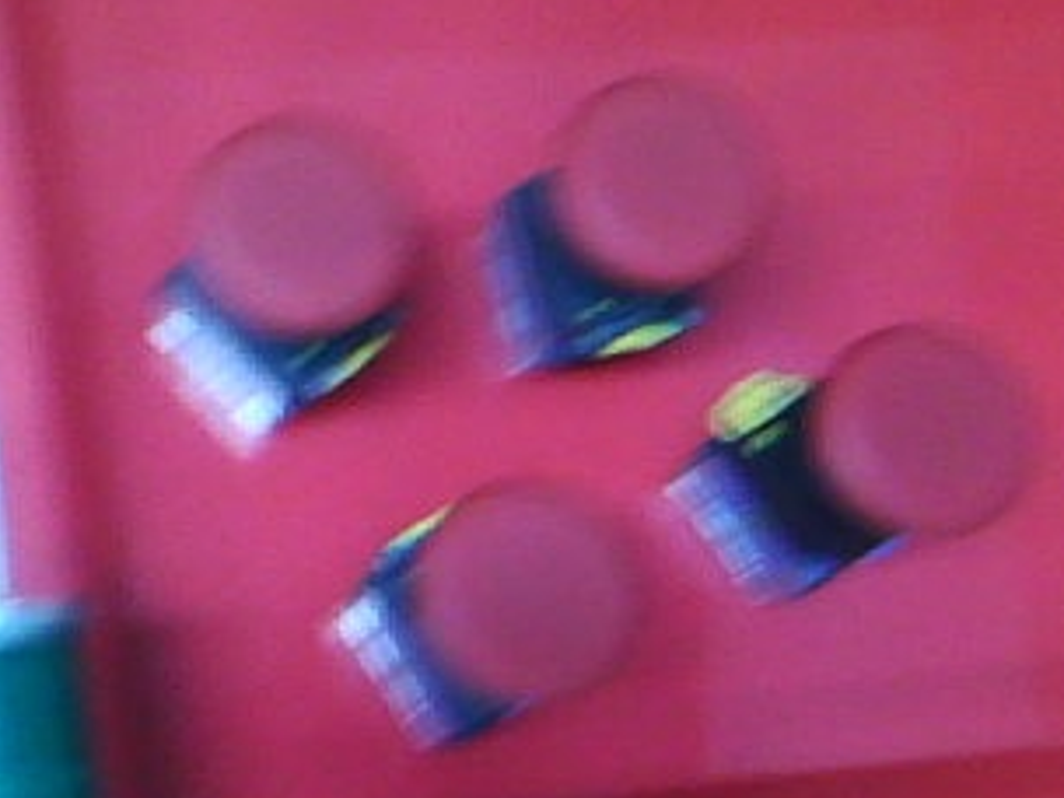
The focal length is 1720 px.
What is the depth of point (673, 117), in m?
0.300
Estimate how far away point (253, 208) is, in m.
0.287
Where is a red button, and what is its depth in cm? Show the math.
Pixel: (306, 225)
Opposite edges: (194, 227), (414, 227)
Size in the image = 414 - 194 = 220 px
True size ≈ 3.7 cm
Distance from the camera = focal length × true size / size in the image = 1720 × 3.7 / 220 = 28.9 cm
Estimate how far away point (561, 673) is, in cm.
28.1
